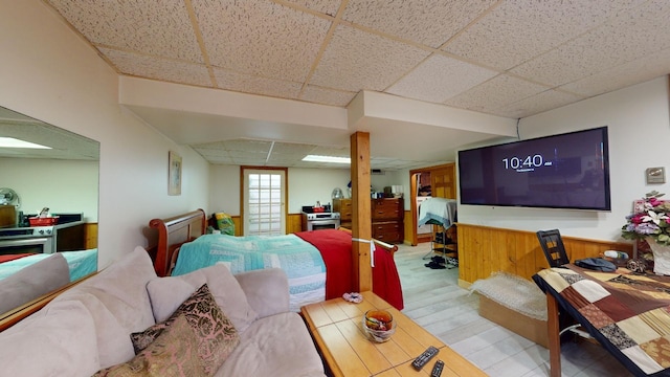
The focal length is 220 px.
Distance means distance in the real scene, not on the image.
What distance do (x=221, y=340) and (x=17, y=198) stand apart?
1086 millimetres

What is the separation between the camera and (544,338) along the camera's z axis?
188 cm

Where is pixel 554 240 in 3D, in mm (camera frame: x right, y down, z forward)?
(2024, 478, 1988)

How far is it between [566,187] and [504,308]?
4.29 feet

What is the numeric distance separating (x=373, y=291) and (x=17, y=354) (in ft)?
7.24

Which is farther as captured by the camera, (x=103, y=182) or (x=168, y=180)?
(x=168, y=180)

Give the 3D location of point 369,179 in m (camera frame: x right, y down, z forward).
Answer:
(0.35, -0.09, 2.19)

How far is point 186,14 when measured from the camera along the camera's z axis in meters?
1.03

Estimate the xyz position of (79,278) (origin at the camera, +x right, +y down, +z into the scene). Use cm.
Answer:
(-140, 49, 118)

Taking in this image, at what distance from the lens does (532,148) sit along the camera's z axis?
2184 millimetres

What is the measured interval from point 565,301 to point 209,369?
219cm

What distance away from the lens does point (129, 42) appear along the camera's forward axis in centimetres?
120

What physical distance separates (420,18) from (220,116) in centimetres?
153

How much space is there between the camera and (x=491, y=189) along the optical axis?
2537 mm

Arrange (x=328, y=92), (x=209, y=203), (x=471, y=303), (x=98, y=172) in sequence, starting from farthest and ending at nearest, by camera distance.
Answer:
(x=209, y=203), (x=471, y=303), (x=328, y=92), (x=98, y=172)

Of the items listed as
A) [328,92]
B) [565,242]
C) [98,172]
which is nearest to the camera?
[98,172]

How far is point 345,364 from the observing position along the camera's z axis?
1148 millimetres

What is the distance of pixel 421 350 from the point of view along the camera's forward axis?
125 cm

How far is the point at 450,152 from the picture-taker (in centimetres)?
353

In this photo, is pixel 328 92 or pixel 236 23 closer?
pixel 236 23

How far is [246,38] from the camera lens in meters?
1.19

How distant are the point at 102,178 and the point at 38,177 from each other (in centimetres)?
40

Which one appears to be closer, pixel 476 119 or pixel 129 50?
pixel 129 50
